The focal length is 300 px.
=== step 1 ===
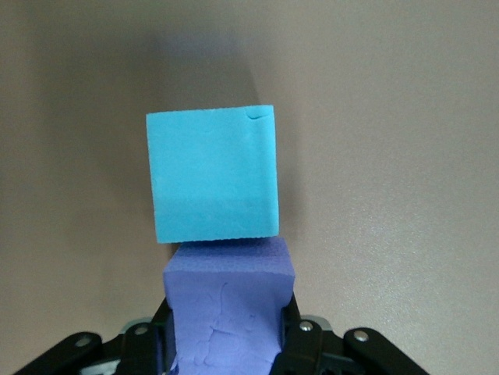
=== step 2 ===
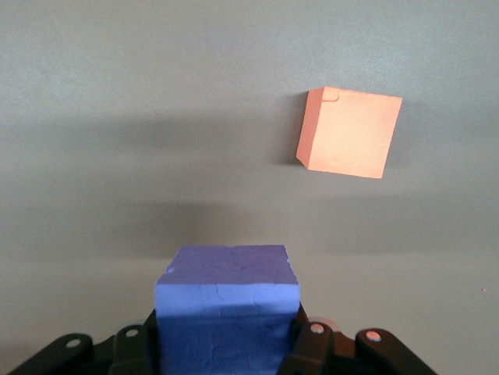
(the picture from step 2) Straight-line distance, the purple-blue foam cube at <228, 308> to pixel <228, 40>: 228 millimetres.
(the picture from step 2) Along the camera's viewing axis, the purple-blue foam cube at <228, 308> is 120 millimetres out.
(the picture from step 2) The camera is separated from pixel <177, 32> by 262 millimetres.
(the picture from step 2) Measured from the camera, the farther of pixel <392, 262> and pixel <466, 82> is pixel <392, 262>.
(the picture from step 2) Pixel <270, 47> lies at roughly 264 millimetres from the camera.
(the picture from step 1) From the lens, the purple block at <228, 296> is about 129 millimetres away.
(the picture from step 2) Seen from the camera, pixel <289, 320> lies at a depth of 122 millimetres.
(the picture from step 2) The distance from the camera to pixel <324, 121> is 223 millimetres.
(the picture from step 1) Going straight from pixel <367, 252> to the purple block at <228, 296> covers 107 millimetres.
